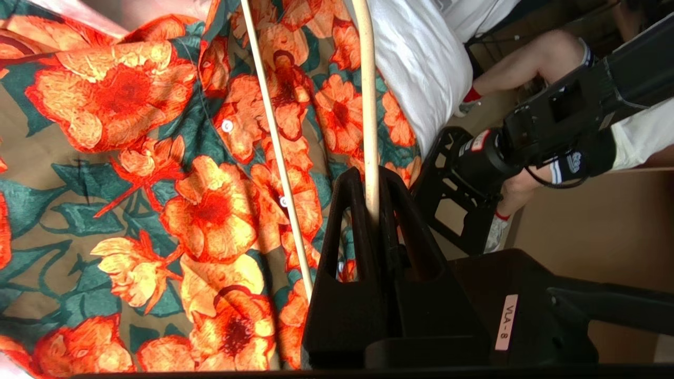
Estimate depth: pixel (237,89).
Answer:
Approx. 14.6in
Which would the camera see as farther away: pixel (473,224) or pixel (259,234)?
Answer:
Pixel (473,224)
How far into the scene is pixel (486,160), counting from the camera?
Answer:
Approx. 19.8in
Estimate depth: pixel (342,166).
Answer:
Approx. 17.7in
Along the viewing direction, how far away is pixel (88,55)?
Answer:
Approx. 11.7in
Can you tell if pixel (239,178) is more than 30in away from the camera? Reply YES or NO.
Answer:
NO
